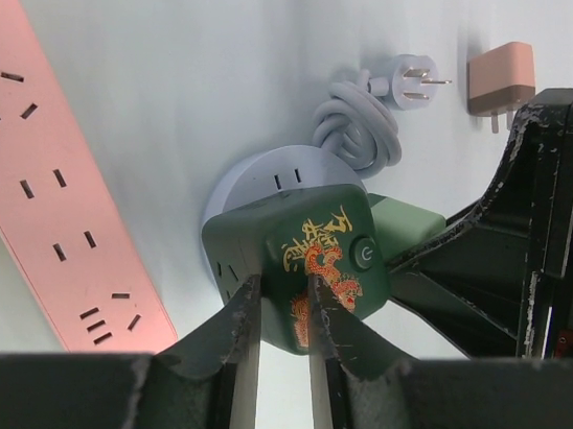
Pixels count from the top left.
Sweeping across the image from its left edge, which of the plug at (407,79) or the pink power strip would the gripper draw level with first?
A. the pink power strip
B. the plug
A. the pink power strip

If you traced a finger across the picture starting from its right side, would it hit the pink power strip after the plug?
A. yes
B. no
A. yes

